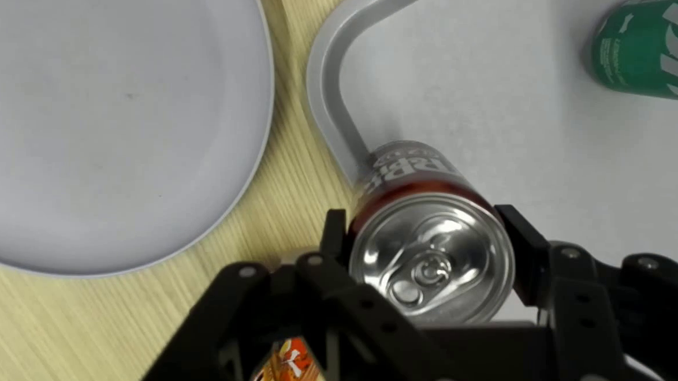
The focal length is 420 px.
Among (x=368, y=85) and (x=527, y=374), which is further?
(x=368, y=85)

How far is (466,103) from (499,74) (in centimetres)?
2.7

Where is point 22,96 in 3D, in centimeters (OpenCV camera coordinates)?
(-19.5, -5.8, 26.0)

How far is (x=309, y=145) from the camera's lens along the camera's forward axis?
280mm

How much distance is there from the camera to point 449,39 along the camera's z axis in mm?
260

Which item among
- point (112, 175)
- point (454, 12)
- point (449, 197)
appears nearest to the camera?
point (449, 197)

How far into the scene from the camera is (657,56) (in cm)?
20.9

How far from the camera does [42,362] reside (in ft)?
1.06

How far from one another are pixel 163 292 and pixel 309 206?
0.412ft

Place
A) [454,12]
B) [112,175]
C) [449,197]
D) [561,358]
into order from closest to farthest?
[561,358] → [449,197] → [454,12] → [112,175]

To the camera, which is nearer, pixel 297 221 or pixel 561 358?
pixel 561 358

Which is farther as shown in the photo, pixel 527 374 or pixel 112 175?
pixel 112 175

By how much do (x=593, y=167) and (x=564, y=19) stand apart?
10.1 centimetres

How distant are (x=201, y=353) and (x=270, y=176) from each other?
204 millimetres

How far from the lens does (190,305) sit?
12.30 inches

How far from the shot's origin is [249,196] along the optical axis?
289 mm

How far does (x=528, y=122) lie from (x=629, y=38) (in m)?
0.07

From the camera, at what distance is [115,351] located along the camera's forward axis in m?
0.32

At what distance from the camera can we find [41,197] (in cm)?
28.0

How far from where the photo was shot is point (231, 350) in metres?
0.10

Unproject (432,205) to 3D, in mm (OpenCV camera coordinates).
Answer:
(31, 5, 139)

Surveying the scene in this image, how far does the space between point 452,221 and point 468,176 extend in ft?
0.52

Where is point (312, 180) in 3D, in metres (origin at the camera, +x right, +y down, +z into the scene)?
(-0.018, -0.007, 0.287)
